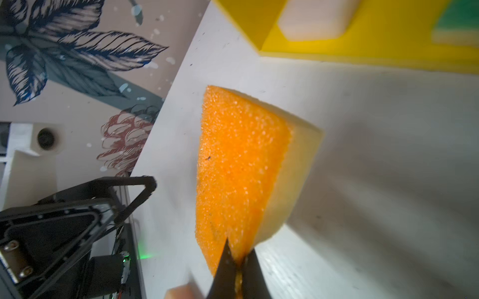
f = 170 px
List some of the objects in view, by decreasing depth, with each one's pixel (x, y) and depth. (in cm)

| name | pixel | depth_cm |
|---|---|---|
| white sponge | [299, 20] | 17.5 |
| yellow box | [395, 33] | 13.4 |

